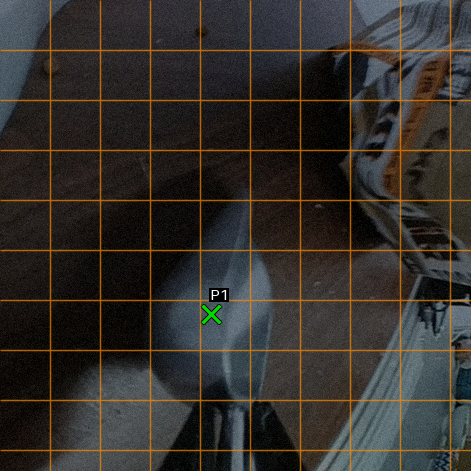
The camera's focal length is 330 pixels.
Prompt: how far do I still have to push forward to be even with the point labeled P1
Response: 0.014 meters.

